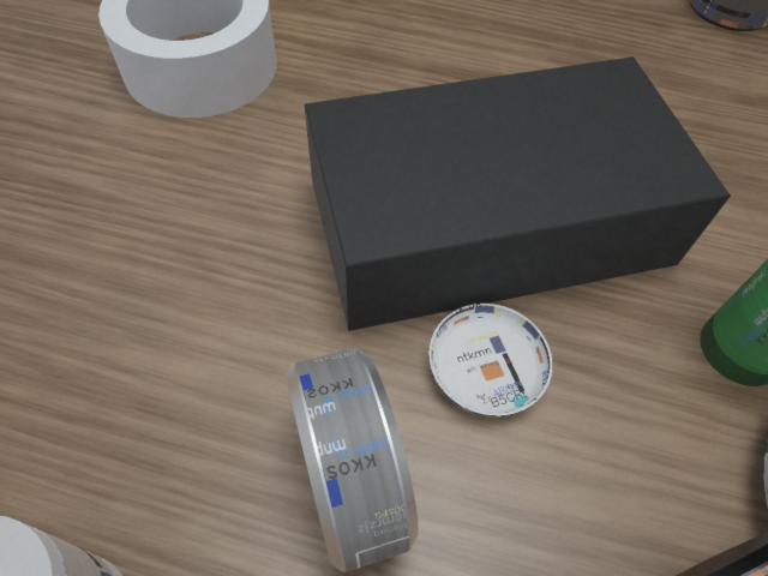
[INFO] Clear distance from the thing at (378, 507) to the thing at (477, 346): 3.7 cm
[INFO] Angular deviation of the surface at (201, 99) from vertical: 0 degrees
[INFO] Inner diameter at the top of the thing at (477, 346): 6.1 cm
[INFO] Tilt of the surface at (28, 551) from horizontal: 58 degrees
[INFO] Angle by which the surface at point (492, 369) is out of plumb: 90 degrees
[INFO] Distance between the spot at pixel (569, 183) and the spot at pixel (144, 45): 27.3 cm
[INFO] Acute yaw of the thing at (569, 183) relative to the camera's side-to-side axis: 14 degrees
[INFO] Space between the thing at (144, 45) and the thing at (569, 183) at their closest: 8.6 cm
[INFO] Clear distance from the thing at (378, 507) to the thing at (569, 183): 3.6 cm
